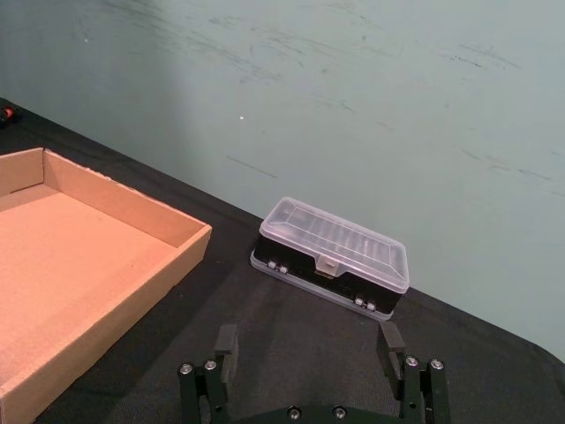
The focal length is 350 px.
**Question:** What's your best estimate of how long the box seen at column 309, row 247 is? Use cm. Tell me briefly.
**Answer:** Somewhere around 15.3 cm.

